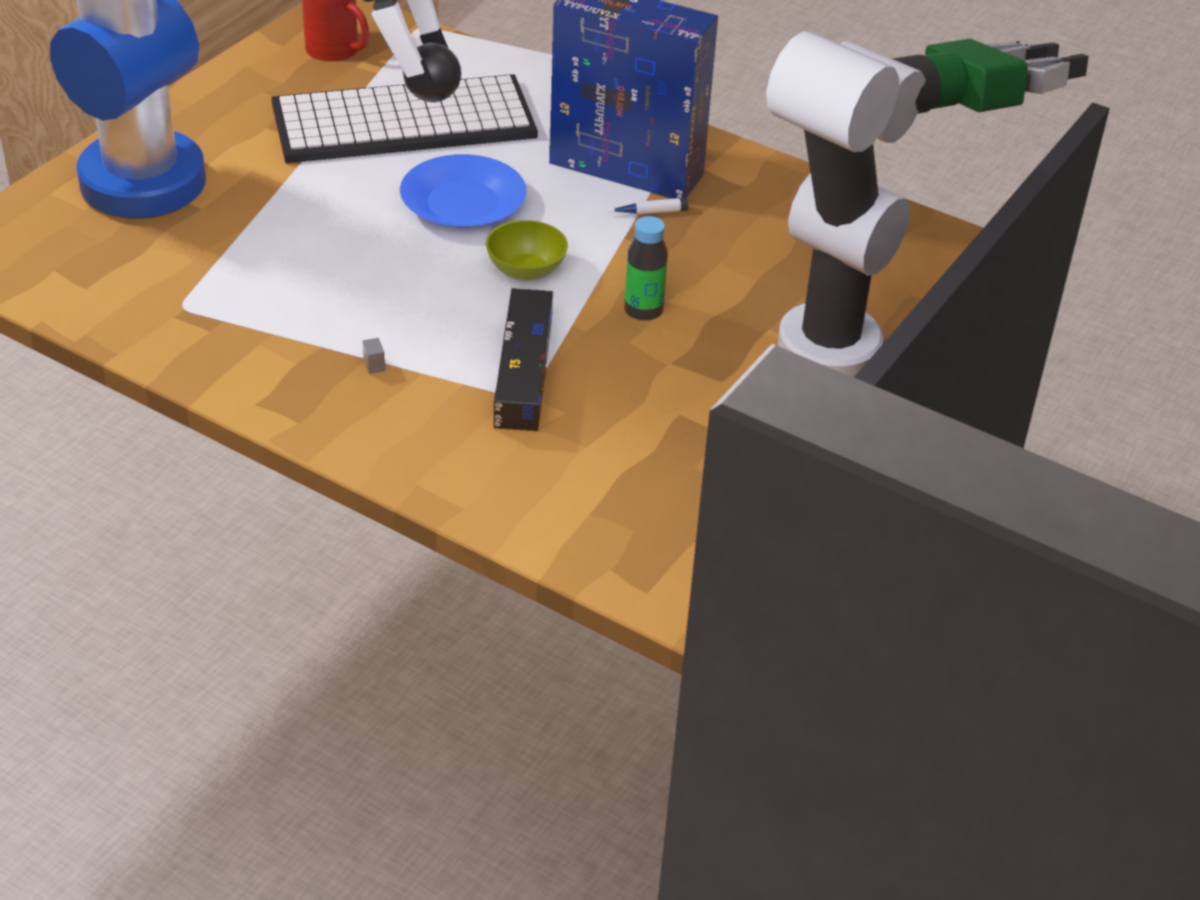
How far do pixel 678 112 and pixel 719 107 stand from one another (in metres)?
1.626

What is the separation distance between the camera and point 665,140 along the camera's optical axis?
2.188 m

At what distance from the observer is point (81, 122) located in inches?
125.36

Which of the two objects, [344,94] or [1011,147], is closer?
[344,94]

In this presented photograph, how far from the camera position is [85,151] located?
2.196m

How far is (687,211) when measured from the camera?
87.37 inches

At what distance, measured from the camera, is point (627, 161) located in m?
2.229

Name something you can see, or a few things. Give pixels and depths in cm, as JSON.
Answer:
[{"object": "bottle", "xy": [646, 270], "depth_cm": 202.1}, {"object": "plate", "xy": [463, 190], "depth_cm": 222.4}]

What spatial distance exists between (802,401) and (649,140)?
1.281 meters

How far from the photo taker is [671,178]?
221.7 centimetres

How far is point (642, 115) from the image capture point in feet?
7.154

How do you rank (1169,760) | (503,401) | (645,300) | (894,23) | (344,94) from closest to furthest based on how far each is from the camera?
(1169,760) < (503,401) < (645,300) < (344,94) < (894,23)

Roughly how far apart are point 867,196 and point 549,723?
3.316ft

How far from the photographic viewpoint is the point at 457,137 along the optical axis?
228.9 centimetres

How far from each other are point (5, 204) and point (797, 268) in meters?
0.888

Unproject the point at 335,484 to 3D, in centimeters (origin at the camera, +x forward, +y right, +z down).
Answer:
(186.4, -25.4, 3.3)

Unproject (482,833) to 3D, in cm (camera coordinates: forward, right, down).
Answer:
(245.4, -14.9, 48.5)

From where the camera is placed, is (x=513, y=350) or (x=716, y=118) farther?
(x=716, y=118)
